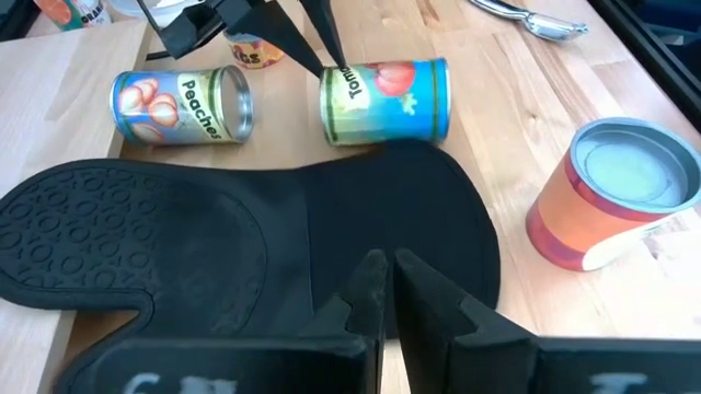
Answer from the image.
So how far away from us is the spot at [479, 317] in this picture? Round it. About 6 centimeters
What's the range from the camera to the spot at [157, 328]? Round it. About 22 centimeters
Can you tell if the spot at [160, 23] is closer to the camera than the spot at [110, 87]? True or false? False
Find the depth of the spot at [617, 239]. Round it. About 21 centimeters
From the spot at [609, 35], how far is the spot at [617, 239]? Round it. About 28 centimeters
